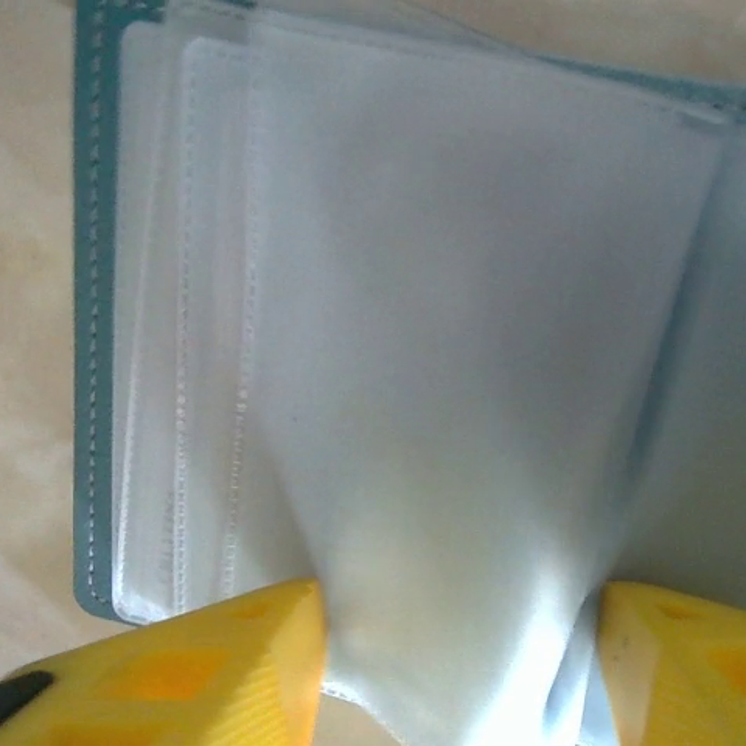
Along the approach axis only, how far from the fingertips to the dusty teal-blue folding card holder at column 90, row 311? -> 0.030 m
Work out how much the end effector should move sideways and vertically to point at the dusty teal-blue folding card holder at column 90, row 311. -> left 0.064 m, up 0.038 m
